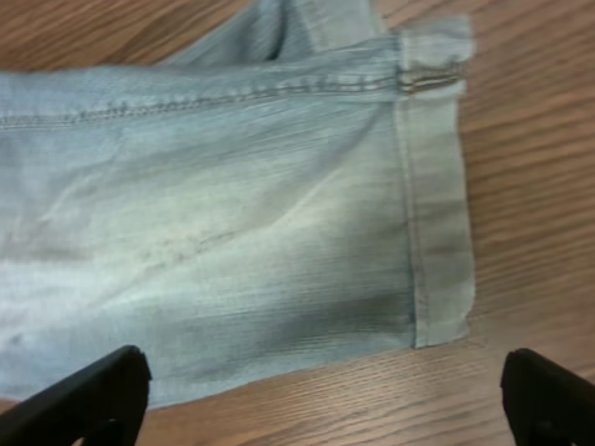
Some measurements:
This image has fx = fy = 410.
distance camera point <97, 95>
Maybe 264 mm.
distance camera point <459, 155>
Maybe 225 mm.
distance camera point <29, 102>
Maybe 278 mm.
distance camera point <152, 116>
Maybe 260 mm.
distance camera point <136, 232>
Maybe 272 mm.
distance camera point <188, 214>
Maybe 261 mm.
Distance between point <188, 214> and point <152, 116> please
Roughly 66 mm in a straight line.
